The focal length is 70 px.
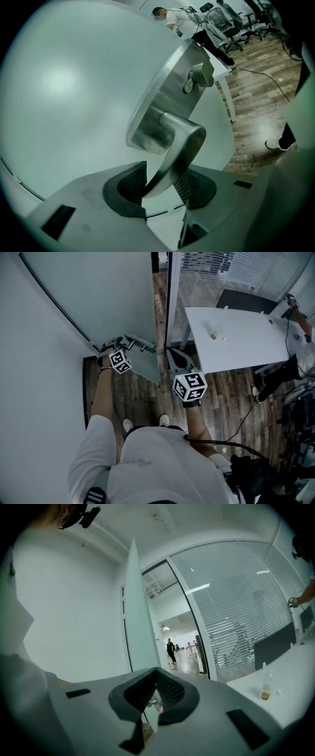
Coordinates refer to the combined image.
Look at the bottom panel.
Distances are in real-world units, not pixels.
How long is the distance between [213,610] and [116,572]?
208.1cm

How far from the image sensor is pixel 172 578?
239.7 cm

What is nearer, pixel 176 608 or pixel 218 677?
pixel 218 677

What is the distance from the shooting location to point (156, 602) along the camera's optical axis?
2933 millimetres

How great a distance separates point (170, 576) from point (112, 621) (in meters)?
2.445

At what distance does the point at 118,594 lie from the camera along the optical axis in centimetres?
117.7

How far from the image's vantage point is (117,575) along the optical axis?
52.61 inches

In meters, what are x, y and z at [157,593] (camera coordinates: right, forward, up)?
(0.005, 2.914, 1.521)

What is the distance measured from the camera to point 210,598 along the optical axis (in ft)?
1.865

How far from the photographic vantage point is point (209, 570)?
0.568 metres

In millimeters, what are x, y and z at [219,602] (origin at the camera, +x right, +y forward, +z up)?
(565, 531, 254)

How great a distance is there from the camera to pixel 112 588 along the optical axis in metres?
1.286

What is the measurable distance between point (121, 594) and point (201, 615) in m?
1.261

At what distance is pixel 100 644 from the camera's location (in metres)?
0.866

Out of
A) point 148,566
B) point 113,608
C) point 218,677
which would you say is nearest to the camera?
point 218,677

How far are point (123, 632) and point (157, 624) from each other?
189.8 cm

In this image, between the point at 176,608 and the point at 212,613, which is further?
the point at 176,608
